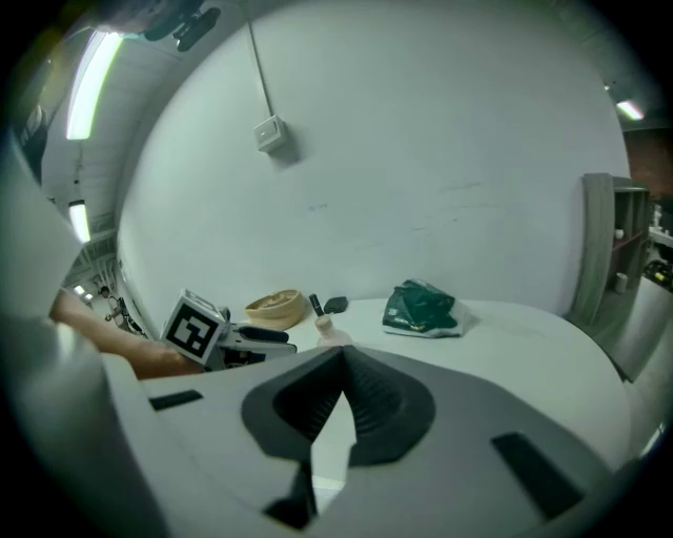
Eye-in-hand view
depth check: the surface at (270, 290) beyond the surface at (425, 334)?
Yes
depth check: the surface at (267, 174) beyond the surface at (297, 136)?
Yes
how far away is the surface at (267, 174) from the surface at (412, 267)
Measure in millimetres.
About 532 mm, straight-line.
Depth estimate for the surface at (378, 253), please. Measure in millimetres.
The camera is 450 mm from the surface at (378, 253).
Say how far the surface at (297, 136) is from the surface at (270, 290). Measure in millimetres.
543 mm
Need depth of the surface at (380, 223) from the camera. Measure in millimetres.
Estimated at 420 mm.
